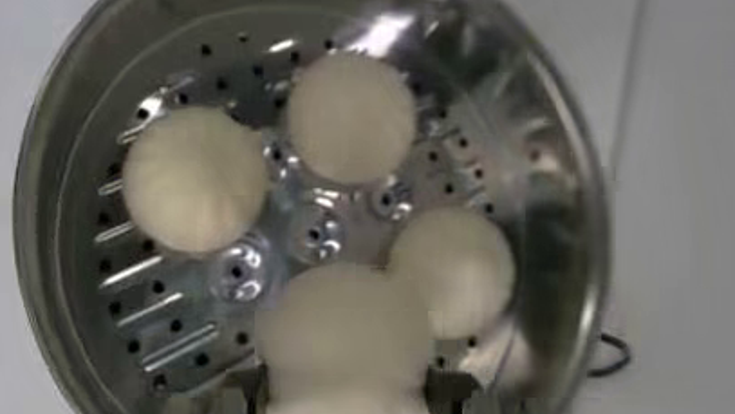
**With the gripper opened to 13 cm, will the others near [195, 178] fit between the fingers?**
yes

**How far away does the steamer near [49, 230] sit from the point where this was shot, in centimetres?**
It's 28.2 cm away.

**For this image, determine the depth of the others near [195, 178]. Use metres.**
Close to 0.288 m.

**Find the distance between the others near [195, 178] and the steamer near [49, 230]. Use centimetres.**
Around 7.4 cm, point to point.

